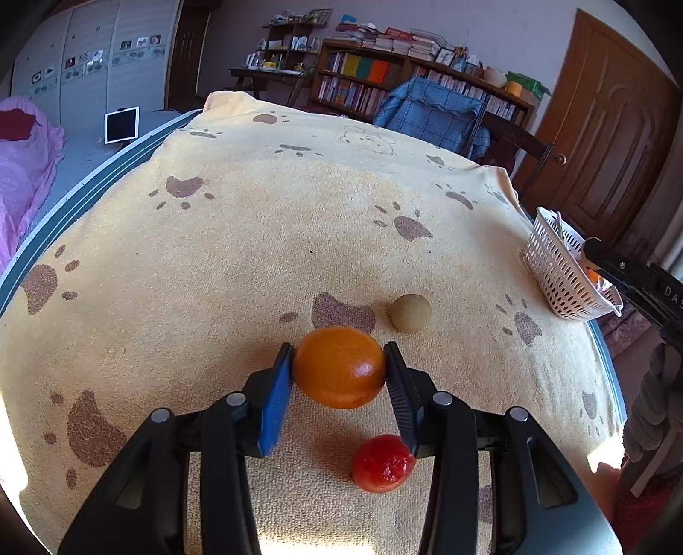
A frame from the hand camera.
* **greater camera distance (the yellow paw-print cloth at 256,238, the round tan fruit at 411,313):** The yellow paw-print cloth.
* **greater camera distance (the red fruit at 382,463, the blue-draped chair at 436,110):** The blue-draped chair.
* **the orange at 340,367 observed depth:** 10 cm.
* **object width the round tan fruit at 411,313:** 3 cm.
